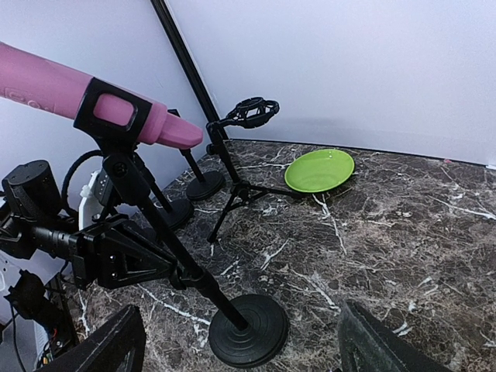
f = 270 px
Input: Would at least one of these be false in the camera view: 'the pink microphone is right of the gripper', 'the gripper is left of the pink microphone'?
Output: Yes.
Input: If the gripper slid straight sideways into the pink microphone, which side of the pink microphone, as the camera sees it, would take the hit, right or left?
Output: Right.
